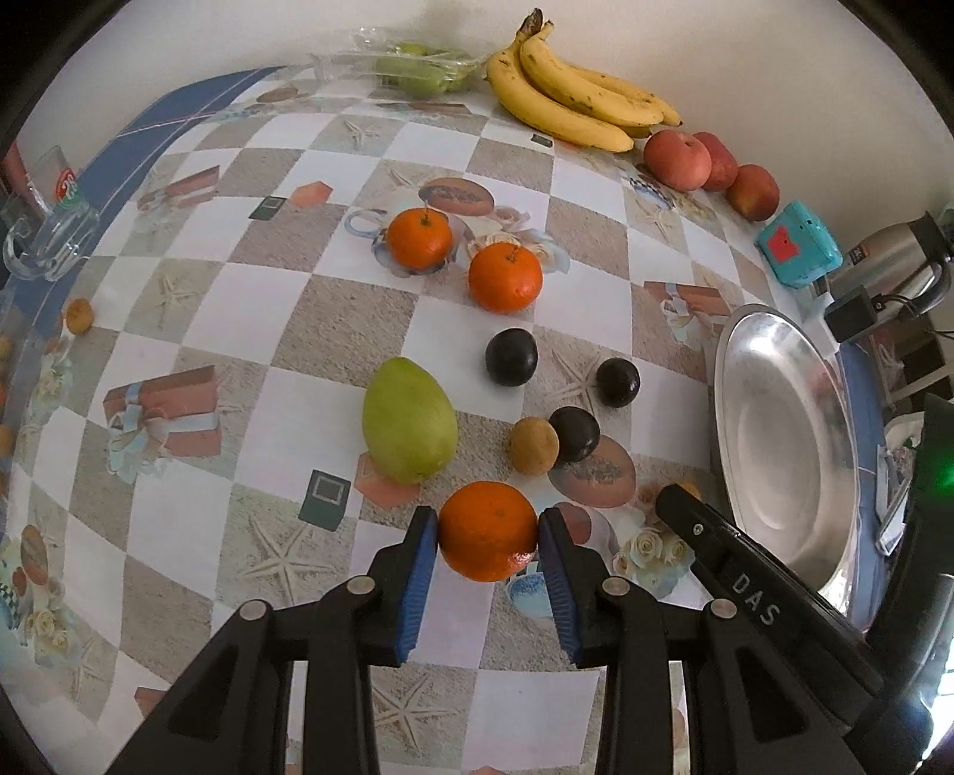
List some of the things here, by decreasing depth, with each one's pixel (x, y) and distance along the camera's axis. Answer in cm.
1. red peach: [754, 194], 29.7 cm
2. red peach: [724, 167], 28.3 cm
3. red peach: [678, 159], 25.9 cm
4. black plum: [618, 383], 18.5 cm
5. black plum: [578, 432], 17.3 cm
6. black plum: [511, 358], 17.3 cm
7. small brown fruit: [533, 448], 16.2 cm
8. green pear: [410, 430], 13.9 cm

